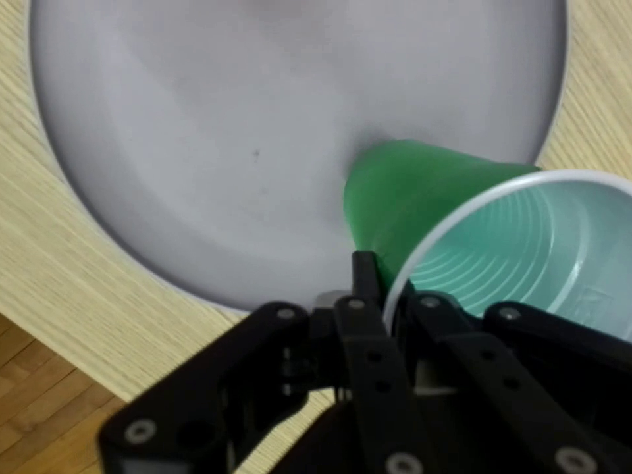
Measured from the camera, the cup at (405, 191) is 7 in away.
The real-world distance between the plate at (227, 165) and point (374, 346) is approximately 7 in.
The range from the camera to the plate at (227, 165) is 10 in.
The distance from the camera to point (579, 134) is 11 in.
